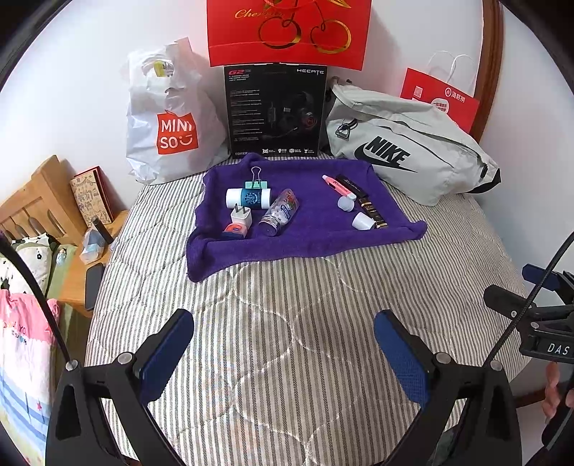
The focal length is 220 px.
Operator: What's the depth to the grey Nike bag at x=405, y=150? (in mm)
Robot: 366 millimetres.
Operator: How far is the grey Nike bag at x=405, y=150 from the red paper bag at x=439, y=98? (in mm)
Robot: 223 millimetres.
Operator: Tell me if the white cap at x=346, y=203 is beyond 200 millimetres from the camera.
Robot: Yes.
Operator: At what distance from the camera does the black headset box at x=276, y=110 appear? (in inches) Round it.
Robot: 16 inches.
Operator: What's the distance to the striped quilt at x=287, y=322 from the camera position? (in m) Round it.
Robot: 0.27 metres.
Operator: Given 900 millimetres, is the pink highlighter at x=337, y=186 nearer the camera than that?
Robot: Yes.
